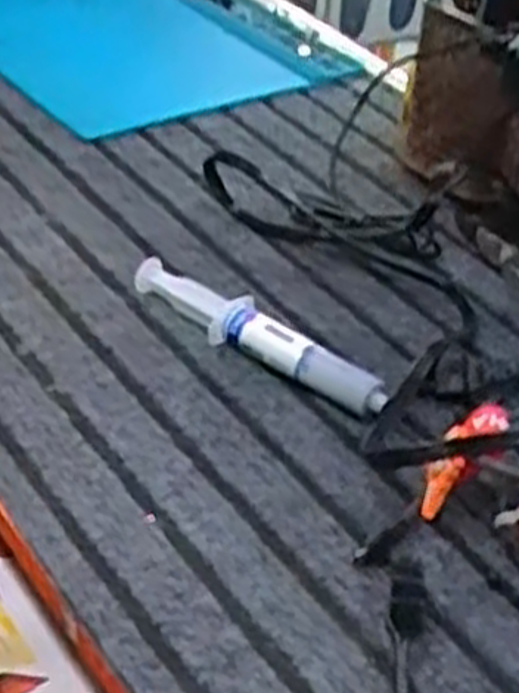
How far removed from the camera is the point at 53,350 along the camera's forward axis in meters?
0.589

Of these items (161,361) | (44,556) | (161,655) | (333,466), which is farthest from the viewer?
(161,361)

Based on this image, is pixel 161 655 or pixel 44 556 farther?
pixel 44 556

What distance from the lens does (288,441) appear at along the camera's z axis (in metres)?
0.548

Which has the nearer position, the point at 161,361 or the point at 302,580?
the point at 302,580

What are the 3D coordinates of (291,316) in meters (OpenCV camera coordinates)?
(0.017, -0.016, 0.624)

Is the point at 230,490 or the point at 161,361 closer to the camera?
the point at 230,490

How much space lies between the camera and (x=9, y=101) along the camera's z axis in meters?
0.900

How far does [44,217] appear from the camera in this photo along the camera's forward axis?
69.5 centimetres

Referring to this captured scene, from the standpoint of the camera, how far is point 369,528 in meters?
0.497

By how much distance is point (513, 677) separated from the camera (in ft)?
1.423

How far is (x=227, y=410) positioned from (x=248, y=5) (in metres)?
0.632

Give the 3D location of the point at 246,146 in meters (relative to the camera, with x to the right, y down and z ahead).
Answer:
(-0.009, -0.139, 0.829)

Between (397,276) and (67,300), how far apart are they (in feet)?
0.629

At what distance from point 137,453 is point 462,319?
216 mm

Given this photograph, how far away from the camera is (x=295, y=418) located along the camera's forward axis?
0.564 metres

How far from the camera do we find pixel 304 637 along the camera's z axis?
17.50 inches

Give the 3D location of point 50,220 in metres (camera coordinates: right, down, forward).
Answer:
(-0.123, -0.073, 0.690)

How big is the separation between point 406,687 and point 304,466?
5.31 inches

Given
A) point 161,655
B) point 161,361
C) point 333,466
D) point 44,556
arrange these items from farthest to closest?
point 161,361, point 333,466, point 44,556, point 161,655

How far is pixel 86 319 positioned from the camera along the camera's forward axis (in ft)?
2.017

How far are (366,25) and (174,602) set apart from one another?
1255 mm

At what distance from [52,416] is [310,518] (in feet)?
0.443
